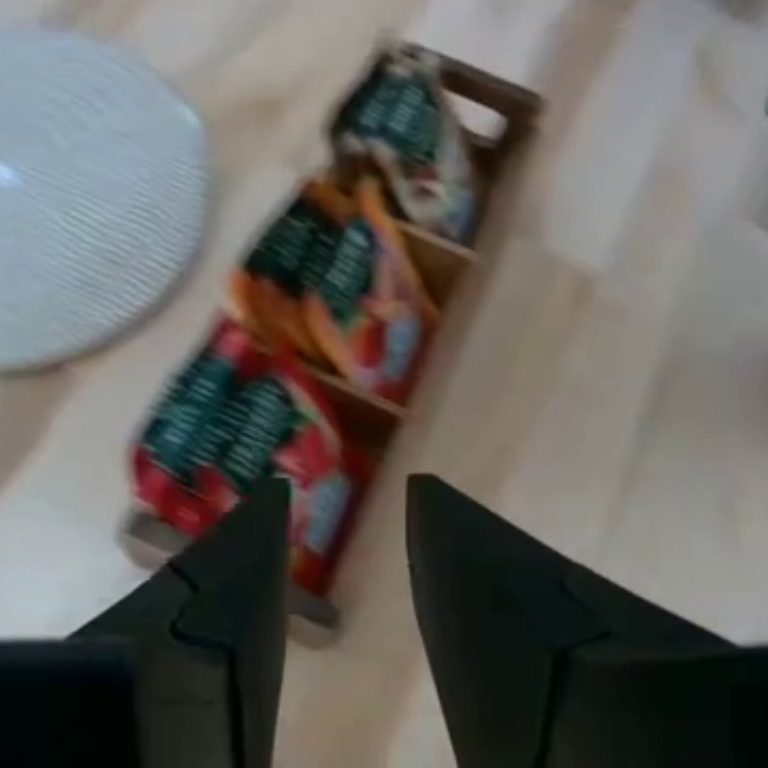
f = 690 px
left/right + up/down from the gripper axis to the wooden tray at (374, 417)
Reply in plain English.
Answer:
The alignment correction needed for the wooden tray at (374, 417) in the end effector's frame is 2.0 centimetres right and 3.9 centimetres down.
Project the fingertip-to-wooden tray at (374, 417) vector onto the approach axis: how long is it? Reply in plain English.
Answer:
About 13.7 centimetres along the axis.
